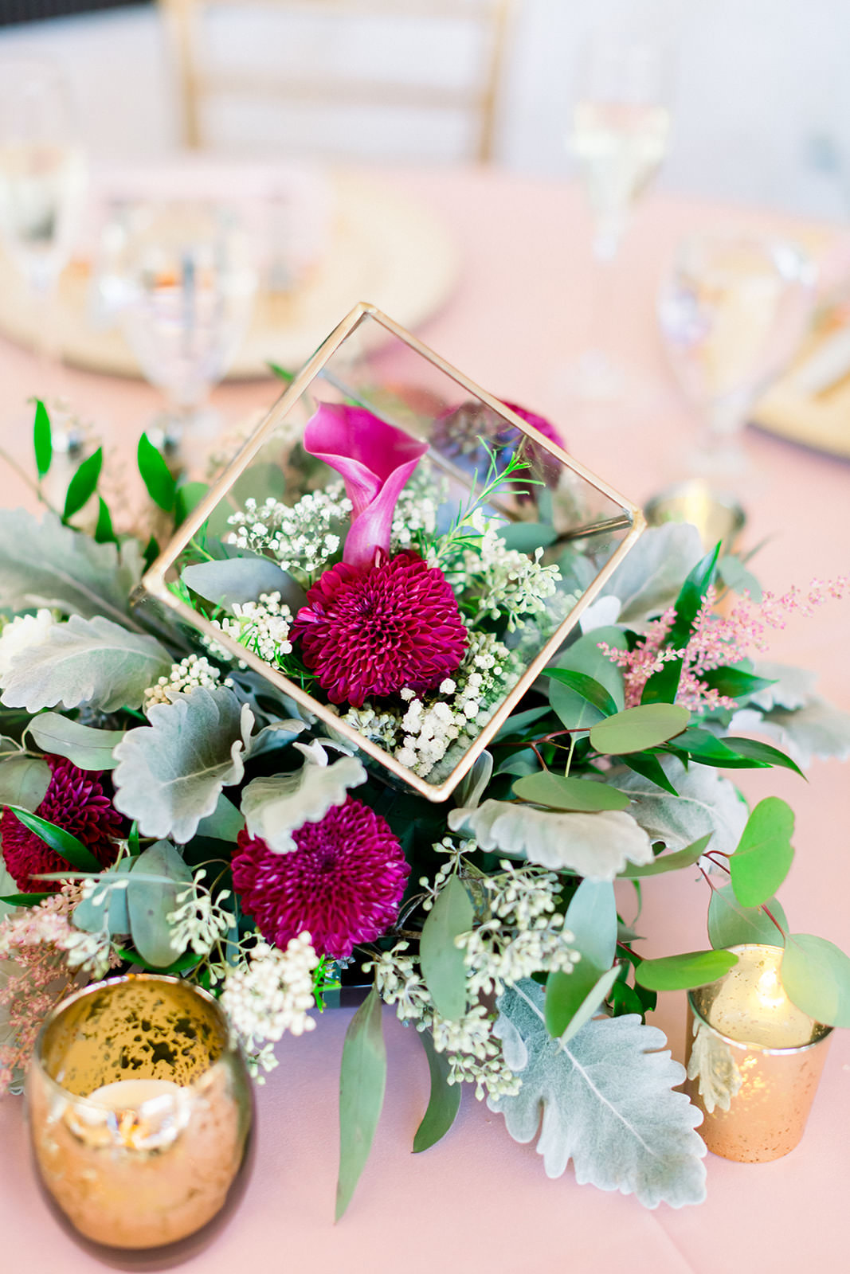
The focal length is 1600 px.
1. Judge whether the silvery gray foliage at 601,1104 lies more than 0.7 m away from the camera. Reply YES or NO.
NO
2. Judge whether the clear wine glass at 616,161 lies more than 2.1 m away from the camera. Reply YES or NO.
NO
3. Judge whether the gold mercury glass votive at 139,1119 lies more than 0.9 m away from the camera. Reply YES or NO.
NO
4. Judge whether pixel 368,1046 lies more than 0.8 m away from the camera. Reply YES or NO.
NO
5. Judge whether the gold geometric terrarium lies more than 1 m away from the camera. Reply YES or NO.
NO
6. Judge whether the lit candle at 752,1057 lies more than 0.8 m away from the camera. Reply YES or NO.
NO
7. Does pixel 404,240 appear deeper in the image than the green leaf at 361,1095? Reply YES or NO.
YES
